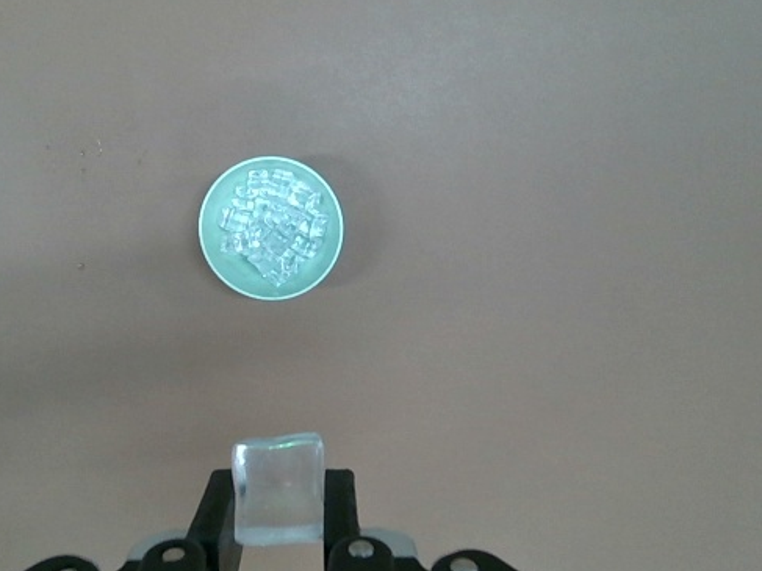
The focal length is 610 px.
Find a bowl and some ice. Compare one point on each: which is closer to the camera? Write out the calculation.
Bowl: pixel (232, 268), depth ≈ 58.4 cm
Ice: pixel (277, 471), depth ≈ 16.1 cm
Compare the depths: 16.1 < 58.4
Answer: ice
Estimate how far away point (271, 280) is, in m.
0.588
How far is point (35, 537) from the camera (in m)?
0.689
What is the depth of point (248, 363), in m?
0.642
